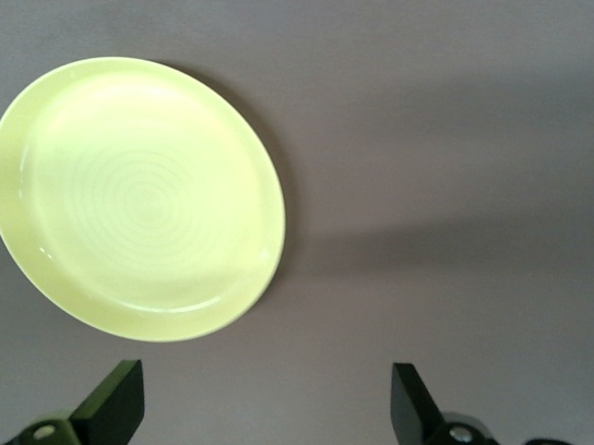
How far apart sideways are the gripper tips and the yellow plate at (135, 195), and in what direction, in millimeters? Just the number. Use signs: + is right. -94
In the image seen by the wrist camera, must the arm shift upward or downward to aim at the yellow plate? up
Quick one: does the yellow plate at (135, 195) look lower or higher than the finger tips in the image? higher
